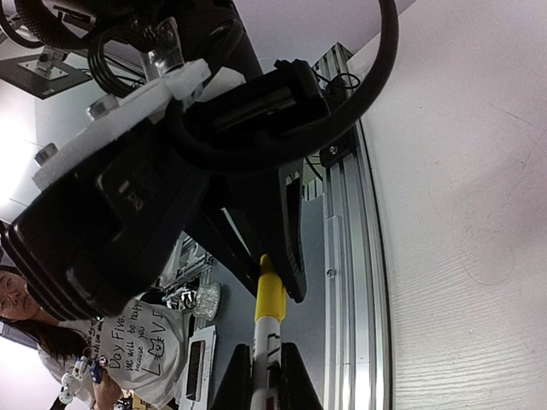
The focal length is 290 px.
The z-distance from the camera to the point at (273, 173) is 111 millimeters.
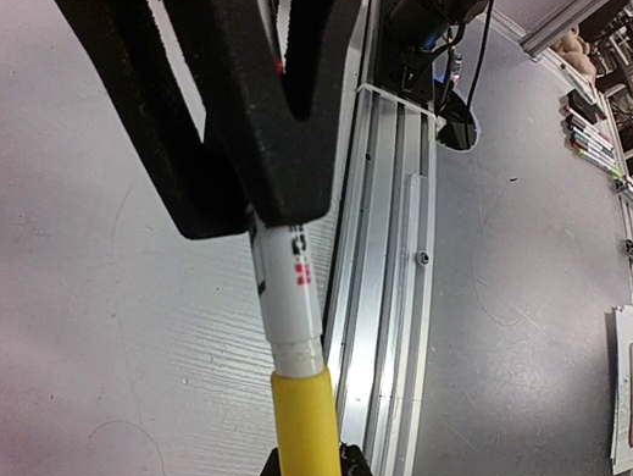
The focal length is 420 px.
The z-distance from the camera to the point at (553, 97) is 596 millimeters.
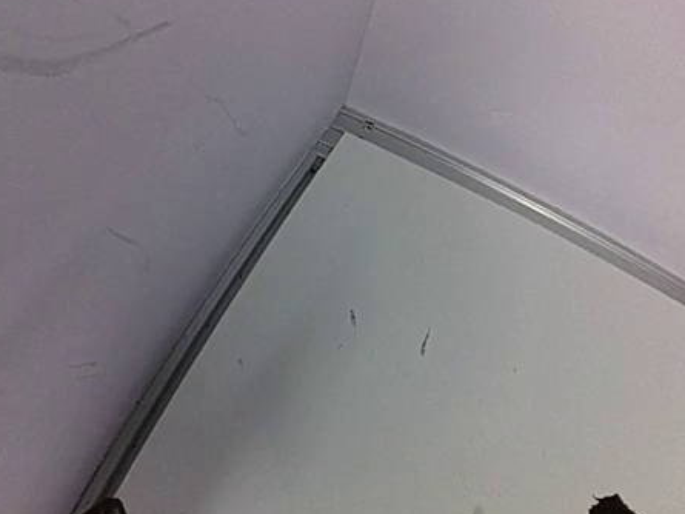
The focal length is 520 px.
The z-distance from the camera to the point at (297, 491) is 341 millimeters.
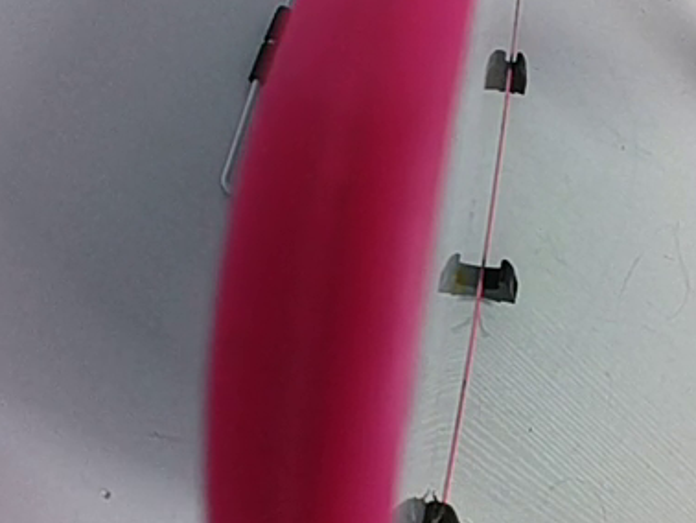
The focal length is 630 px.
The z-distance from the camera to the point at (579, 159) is 420 millimeters.
